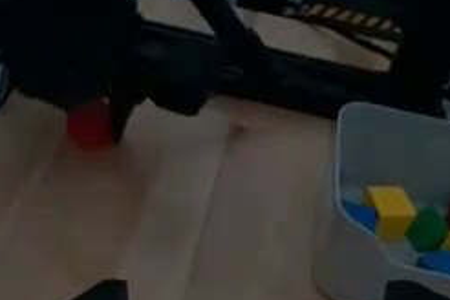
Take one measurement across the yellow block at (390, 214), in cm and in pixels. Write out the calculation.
Physical size ≈ 4.0 cm
Opposite edges: (390, 187), (390, 240)
Apparent size = 240 - 187 = 53 px
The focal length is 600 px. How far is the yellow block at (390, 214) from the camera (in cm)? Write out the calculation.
Depth = focal length · physical size / apparent size = 600 · 4.0 / 53 = 45.3 cm
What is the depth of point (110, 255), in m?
0.41
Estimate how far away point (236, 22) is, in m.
0.53
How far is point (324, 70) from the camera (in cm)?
59.1
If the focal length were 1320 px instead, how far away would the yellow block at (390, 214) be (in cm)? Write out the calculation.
Depth = focal length · physical size / apparent size = 1320 · 4.0 / 53 = 99.6 cm
